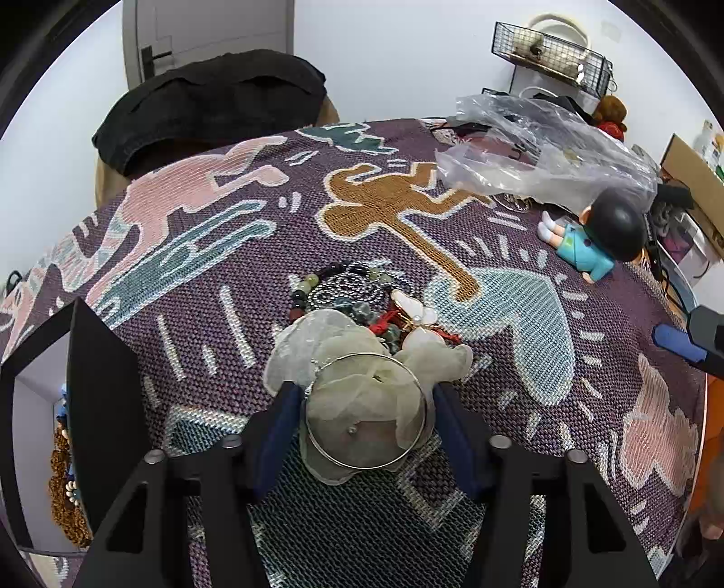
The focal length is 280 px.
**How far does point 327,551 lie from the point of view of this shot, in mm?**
85 millimetres from the camera.

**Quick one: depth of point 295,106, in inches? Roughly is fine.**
I'd say 16 inches.

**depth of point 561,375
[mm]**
139 millimetres.

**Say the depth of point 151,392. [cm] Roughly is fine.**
Roughly 12 centimetres.

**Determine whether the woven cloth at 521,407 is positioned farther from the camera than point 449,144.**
Nope

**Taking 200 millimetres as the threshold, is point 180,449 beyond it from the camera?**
Nope

